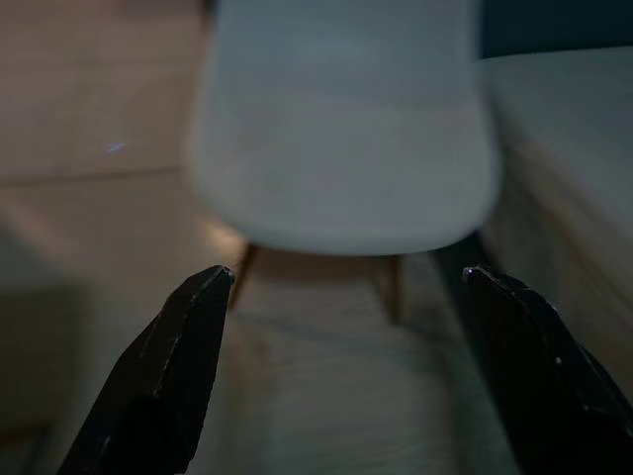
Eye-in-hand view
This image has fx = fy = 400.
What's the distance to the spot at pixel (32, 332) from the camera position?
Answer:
approx. 80.1 centimeters
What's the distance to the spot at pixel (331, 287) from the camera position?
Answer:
approx. 92.2 centimeters
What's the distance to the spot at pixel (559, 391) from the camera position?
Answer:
approx. 7.0 centimeters
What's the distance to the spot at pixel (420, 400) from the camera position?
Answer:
approx. 81.3 centimeters
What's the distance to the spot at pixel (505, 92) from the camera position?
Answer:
approx. 79.8 centimeters
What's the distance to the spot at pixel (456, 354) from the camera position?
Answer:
approx. 86.3 centimeters
